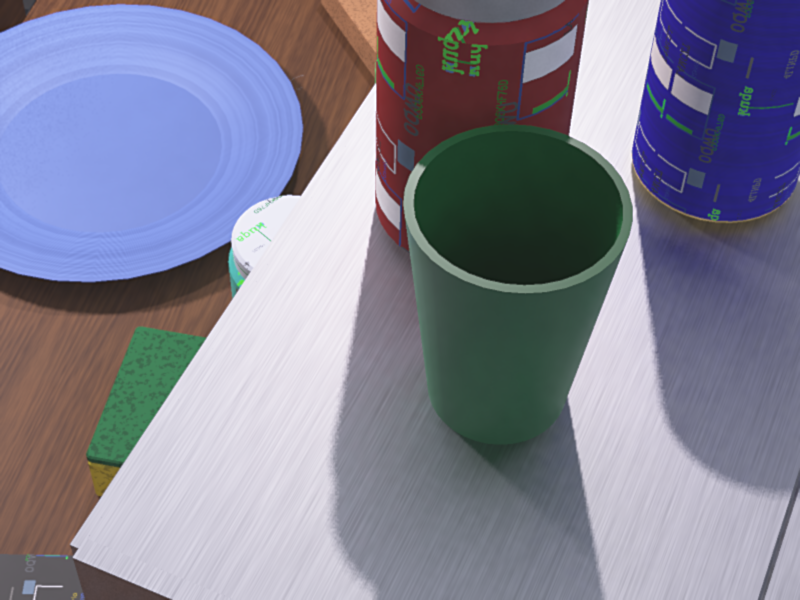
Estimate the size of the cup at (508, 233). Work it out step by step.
True size ≈ 10.7 cm
Edges: (439, 415), (549, 129)
Size in pixels = √((549 − 439)² + (415 − 129)²) = 306 px
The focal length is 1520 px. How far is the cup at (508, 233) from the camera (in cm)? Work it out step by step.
Distance = focal length × true size ÷ size in pixels = 1520 × 10.7 ÷ 306 = 53.2 cm
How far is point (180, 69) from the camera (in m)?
1.064
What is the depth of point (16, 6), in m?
1.475
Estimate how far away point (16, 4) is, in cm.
147.4
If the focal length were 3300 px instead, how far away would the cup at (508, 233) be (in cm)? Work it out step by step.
Distance = focal length × true size ÷ size in pixels = 3300 × 10.7 ÷ 306 = 115.4 cm
